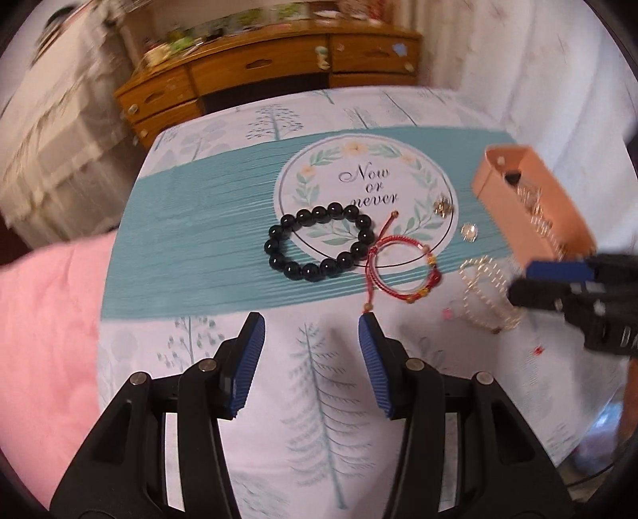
Prompt: What's the camera depth reading for point (415, 378), in centimetres?
Response: 6.5 centimetres

Prompt: Distance of point (371, 280) from the lens, in centimetres?
Response: 20.2 centimetres

Prompt: i need the depth for point (347, 403)
Give it in centimetres.
Response: 15.6 centimetres

Prompt: For this image, is the camera closer to point (186, 413) or not, when compared with point (289, 434)?
Response: yes

Prompt: Is point (193, 136) more distant from the camera than 20 centimetres?
Response: yes

Prompt: i need the depth for point (472, 365)
Give it in centimetres.
Response: 15.6 centimetres

Prompt: distance from point (371, 280) to point (186, 413), in centimetres?
Response: 17.4 centimetres

